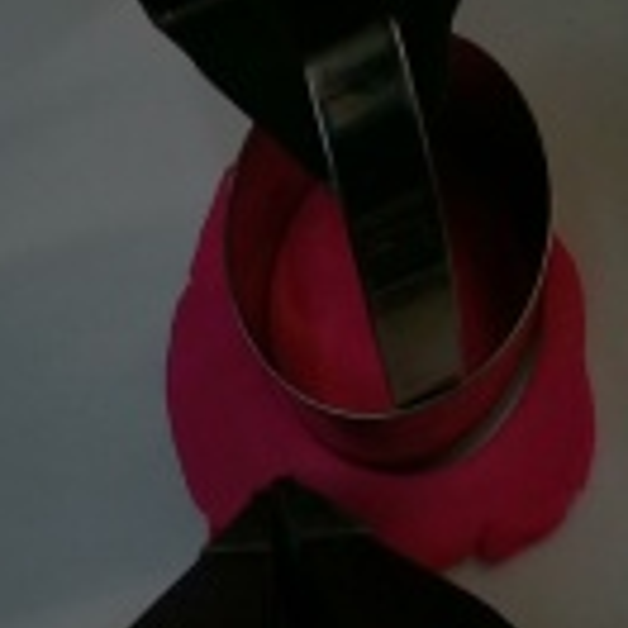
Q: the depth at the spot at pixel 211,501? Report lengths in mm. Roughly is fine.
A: Roughly 148 mm from the viewpoint.
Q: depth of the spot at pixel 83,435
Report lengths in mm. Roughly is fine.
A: It's about 175 mm away.
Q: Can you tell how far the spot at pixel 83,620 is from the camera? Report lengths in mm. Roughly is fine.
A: Somewhere near 159 mm.
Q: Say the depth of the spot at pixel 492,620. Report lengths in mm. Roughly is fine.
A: Looks like 87 mm.
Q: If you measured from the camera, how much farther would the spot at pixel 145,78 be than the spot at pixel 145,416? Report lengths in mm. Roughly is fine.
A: That's about 34 mm.
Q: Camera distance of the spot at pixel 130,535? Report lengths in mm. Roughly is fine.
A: Roughly 164 mm from the viewpoint.
